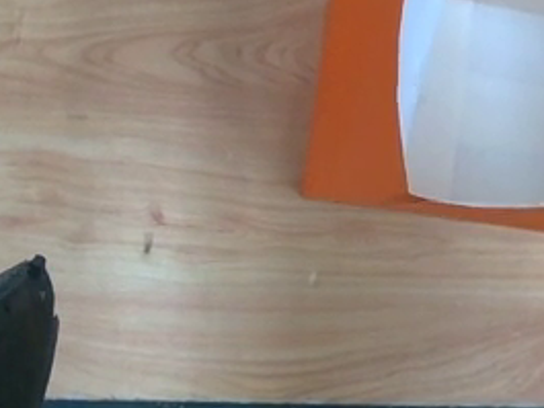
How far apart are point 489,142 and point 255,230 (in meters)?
0.124

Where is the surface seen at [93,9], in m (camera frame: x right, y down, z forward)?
(-0.085, -0.094, 0.429)

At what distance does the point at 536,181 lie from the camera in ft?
1.433

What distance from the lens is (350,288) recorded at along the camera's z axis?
43.4cm

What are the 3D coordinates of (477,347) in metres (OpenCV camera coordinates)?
(0.102, 0.071, 0.436)

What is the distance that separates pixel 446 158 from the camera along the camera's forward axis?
1.428ft

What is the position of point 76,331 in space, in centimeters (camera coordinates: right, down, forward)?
(-9.2, 6.0, 43.0)

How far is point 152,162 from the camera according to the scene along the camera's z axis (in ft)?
1.413

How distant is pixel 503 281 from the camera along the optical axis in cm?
43.6

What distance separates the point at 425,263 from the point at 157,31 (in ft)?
0.567

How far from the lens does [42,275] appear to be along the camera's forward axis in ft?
0.468

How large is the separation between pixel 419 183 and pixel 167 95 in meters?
0.130

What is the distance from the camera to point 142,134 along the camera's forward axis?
431mm

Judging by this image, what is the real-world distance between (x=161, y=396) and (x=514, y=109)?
8.77 inches

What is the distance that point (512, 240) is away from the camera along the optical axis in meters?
0.436

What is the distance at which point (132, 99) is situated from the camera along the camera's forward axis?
16.94 inches
